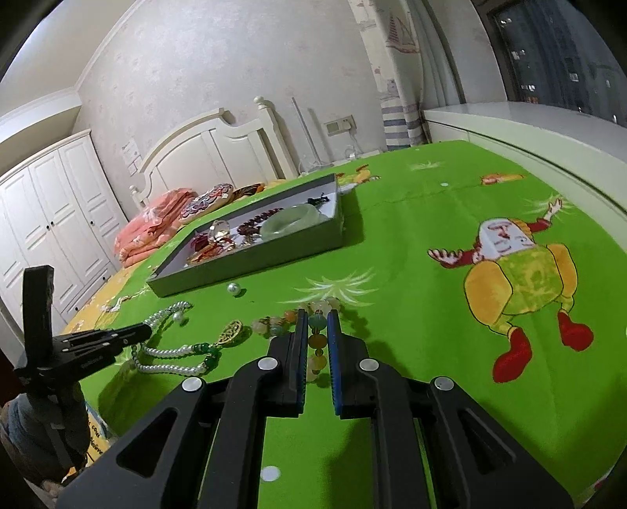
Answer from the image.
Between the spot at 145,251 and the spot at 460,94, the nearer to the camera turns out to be the spot at 460,94.
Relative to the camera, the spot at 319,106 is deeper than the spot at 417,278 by 1.046 m.
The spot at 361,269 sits 0.197 m from the camera.
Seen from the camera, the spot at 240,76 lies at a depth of 1.142 m.
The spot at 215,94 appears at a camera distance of 1.232 m.
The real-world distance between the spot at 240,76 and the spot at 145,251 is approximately 1.318 m.
